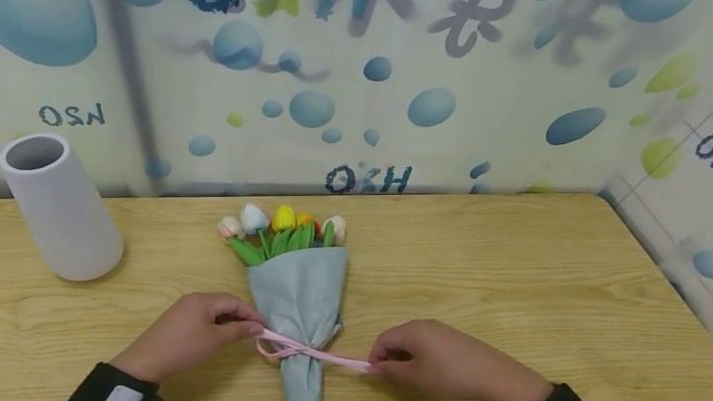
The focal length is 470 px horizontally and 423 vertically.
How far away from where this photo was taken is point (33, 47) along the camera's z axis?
1.514 feet

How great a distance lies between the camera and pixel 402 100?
2.074 ft

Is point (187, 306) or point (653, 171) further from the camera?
point (653, 171)

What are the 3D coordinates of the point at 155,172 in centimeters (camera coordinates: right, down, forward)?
(-28.2, -4.7, 63.5)

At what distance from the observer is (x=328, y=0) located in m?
0.52

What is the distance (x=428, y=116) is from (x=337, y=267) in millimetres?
253

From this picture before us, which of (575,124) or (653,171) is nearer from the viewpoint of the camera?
(575,124)

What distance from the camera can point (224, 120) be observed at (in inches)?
23.98

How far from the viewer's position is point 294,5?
1.707 feet

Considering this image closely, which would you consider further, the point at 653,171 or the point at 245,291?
the point at 653,171

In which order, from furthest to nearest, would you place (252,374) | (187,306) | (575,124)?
(575,124) > (252,374) > (187,306)

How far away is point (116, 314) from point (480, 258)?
0.48 metres

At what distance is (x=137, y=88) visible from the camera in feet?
1.75

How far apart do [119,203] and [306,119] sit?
30.2 centimetres

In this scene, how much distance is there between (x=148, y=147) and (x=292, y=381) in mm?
382

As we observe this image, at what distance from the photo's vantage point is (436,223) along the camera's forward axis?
71.0 cm

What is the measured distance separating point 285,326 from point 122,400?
191 mm

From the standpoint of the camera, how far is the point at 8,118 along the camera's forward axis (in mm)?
528

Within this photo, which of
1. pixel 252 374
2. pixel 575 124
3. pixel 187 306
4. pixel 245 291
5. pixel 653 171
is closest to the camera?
pixel 187 306

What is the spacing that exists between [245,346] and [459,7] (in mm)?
468

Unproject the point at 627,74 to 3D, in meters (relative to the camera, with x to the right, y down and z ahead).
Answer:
(0.294, -0.154, 0.617)

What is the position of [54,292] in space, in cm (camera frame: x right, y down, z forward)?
(-36.7, 12.4, 51.5)

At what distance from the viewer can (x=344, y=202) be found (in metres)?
0.73
